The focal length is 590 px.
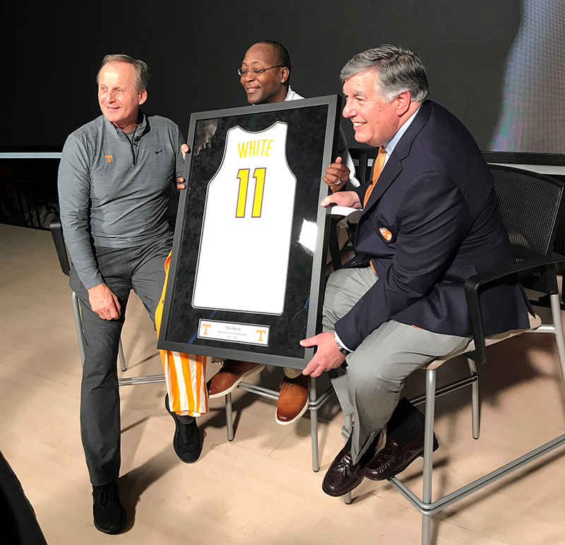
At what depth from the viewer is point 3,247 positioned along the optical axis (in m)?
5.10

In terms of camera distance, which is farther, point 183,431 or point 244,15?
point 244,15

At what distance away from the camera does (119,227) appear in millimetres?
2105

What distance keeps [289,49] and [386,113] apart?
2.68 meters

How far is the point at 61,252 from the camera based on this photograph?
2.24 m

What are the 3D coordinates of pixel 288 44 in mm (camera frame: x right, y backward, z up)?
(41, -4016, 1560)

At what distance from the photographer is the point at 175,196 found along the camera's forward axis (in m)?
2.52

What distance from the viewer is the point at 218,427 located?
2361 millimetres

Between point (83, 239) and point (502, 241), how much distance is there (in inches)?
53.7

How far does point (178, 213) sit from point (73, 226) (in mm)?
410

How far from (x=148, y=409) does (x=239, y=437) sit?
1.58 feet

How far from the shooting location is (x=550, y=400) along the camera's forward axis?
236 cm

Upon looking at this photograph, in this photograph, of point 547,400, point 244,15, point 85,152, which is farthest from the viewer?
point 244,15

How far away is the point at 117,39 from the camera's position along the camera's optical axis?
497 centimetres

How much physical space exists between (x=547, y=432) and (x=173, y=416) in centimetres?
138

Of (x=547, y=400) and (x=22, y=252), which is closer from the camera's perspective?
(x=547, y=400)

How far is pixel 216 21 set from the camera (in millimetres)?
4348

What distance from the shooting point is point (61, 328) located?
3377 millimetres

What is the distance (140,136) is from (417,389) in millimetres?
1525

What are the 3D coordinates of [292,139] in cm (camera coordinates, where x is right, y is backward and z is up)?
(3, -171, 39)

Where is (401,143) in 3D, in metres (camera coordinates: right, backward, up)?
(0.31, -1.55, 0.34)

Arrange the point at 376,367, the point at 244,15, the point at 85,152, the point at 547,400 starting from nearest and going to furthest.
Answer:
the point at 376,367
the point at 85,152
the point at 547,400
the point at 244,15

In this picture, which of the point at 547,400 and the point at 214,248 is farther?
the point at 547,400
